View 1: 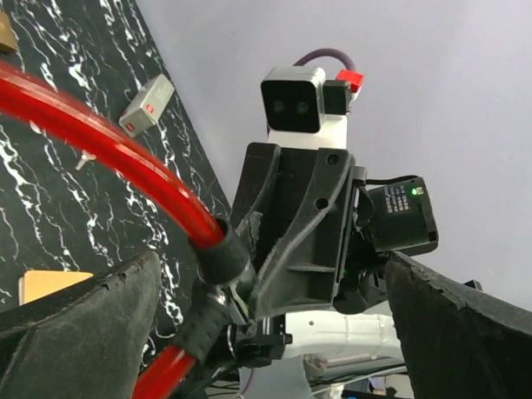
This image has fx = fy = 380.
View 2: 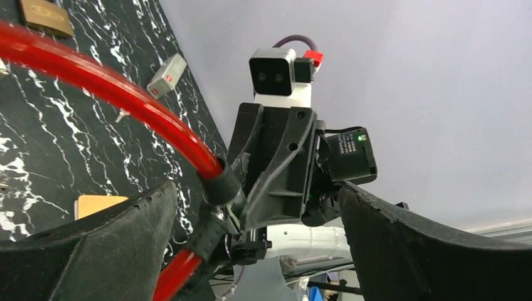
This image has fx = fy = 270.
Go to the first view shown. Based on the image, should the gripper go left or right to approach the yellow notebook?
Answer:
Left
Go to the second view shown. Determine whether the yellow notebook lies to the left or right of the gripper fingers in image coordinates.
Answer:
Left
